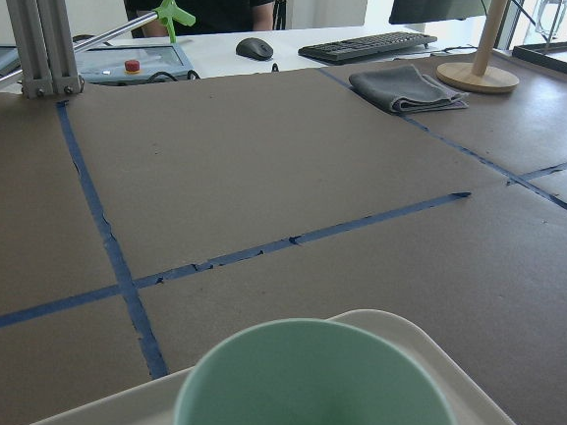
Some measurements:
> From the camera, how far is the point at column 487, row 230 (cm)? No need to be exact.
39
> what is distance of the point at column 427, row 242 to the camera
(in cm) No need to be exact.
37
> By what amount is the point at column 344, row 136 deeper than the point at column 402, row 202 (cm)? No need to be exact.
12
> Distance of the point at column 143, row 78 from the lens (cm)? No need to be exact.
87
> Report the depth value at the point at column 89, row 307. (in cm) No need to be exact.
29
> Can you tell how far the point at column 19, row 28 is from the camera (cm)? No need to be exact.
51
